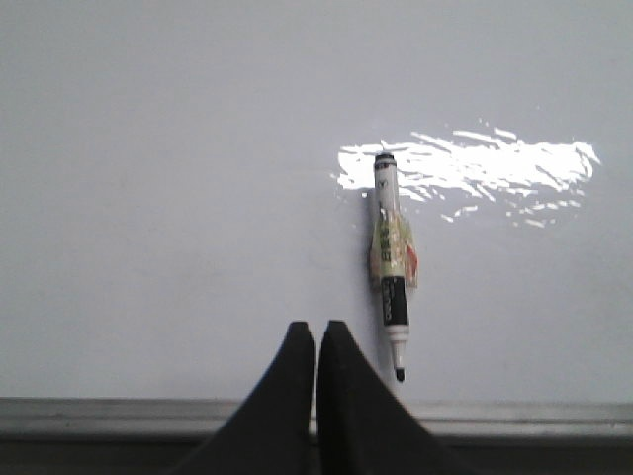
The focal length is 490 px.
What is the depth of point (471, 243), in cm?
32.4
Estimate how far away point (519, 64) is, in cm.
38.1
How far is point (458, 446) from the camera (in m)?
0.281
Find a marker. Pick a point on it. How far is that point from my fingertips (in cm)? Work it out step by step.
Where the fingertips would meet: at (315, 356), depth ≈ 11.6 cm
Marker: at (394, 257), depth ≈ 29.2 cm
Ahead = object depth - fingertip depth = 29.2 - 11.6 = 17.6 cm
Right of the fingertips ≈ 4.7 cm
Down from the fingertips ≈ -0.9 cm
Straight-line distance = sqrt(ahead^2 + right^2 + down^2) = sqrt(17.6^2 + 4.7^2 + (-0.9)^2) = 18.2 cm
